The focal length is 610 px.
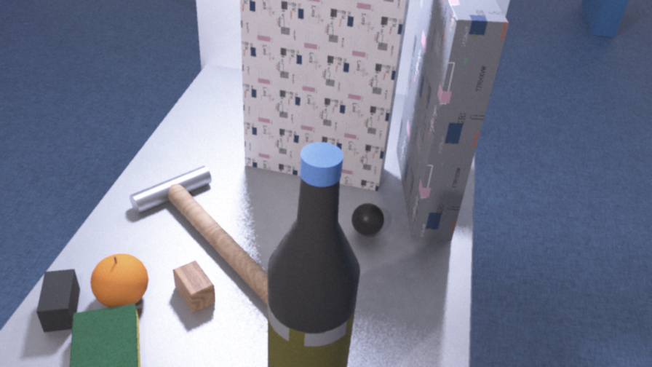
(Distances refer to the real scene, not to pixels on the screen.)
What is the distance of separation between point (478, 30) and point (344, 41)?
18.5 centimetres

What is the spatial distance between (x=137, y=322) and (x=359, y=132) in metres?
0.37

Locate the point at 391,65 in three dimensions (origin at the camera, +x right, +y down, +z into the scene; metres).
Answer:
(0.081, -0.145, 0.753)

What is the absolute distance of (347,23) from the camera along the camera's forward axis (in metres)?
0.73

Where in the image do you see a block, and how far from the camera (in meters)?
[194, 285], 0.680 meters

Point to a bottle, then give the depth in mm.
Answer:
(313,273), 465 mm

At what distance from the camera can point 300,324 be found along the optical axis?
0.49 m

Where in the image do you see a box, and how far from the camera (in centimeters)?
(446, 108), 67.7 centimeters

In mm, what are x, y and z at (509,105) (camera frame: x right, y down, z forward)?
(695, -293, 2313)

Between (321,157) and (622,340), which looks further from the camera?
(622,340)

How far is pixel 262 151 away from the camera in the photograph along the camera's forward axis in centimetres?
88.2

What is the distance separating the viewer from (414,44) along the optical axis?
83.9cm

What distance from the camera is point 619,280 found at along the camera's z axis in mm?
1636

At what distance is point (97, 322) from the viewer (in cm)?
63.6

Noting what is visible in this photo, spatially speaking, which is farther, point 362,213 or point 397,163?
point 397,163

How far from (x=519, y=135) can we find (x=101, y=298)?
5.872ft

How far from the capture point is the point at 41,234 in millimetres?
1640

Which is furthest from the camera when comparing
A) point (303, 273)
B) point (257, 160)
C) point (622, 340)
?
point (622, 340)

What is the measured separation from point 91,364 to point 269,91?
40.2 cm

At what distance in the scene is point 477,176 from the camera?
77.04 inches
